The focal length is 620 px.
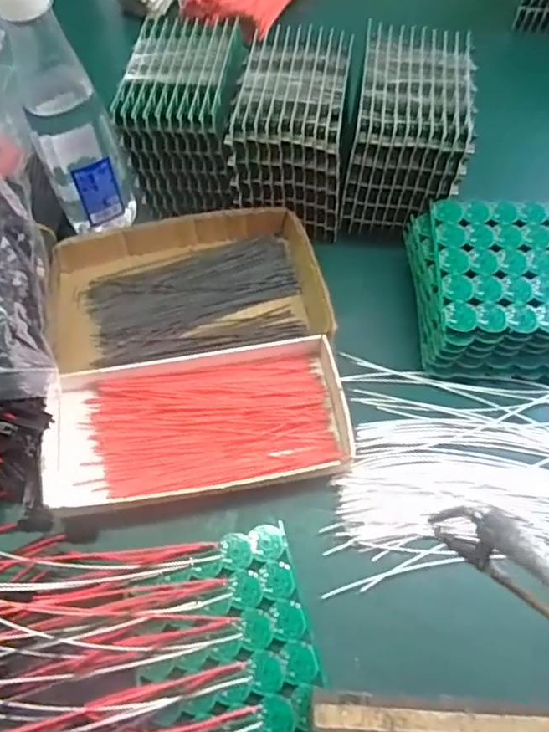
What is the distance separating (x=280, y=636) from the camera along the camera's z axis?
33.2 cm

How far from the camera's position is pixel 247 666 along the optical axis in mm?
325

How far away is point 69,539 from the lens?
36.7 centimetres

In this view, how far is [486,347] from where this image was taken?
1.297ft

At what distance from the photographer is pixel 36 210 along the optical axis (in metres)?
0.467

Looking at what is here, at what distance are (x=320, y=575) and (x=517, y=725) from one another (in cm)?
11.9

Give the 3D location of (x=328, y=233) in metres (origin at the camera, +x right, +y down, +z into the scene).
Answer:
(0.041, -0.101, 0.478)

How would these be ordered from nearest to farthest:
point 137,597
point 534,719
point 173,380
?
point 534,719 < point 137,597 < point 173,380

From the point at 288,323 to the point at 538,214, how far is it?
182 mm

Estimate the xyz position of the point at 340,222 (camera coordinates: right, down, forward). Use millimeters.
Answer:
(49, -108, 473)

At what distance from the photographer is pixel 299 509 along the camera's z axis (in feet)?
1.228

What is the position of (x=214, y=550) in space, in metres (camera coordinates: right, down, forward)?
(-0.035, 0.107, 0.357)

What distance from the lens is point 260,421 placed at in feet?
1.306

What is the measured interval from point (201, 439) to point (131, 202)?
207 mm

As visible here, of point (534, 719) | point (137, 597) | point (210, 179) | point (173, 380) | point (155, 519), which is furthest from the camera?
point (210, 179)

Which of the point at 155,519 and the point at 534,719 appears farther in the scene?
the point at 155,519

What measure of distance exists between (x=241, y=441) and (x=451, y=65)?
28.9 cm

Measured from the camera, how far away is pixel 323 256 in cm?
47.4

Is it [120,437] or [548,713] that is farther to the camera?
[120,437]

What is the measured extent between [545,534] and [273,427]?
0.171 meters

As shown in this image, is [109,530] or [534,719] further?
[109,530]

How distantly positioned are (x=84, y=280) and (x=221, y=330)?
11.2 cm

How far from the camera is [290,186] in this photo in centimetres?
45.3
